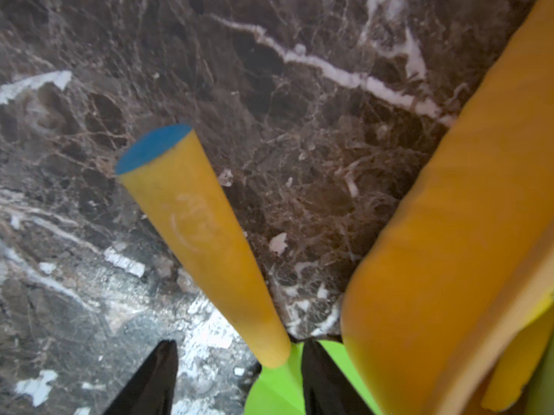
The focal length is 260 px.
The camera is separated from the surface at [409, 96] by 122 mm.
Going straight from the surface at [409, 96] to the surface at [133, 99] covers 115 mm.
The distance between the camera and the surface at [323, 407] comes out to 79 mm.
The surface at [73, 282] is at a depth of 96 mm.
The distance between the lens and the surface at [133, 99] is 90 mm.
